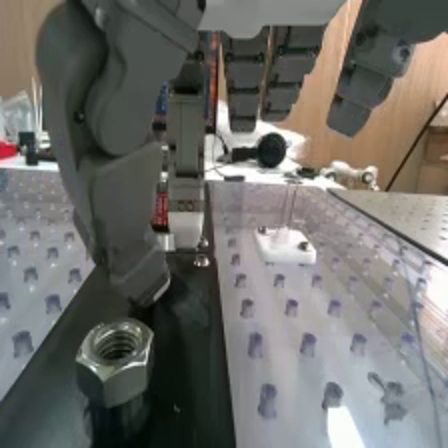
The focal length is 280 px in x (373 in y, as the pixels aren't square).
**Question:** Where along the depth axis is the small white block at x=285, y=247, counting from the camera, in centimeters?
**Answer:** 19.5cm

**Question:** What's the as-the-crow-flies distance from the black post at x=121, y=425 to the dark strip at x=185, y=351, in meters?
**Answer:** 0.031m

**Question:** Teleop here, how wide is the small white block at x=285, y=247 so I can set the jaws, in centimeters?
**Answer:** 2.7cm

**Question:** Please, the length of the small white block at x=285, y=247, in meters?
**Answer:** 0.040m

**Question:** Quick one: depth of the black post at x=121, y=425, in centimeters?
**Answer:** 7.5cm

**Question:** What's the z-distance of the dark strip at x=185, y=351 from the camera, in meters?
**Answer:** 0.102m

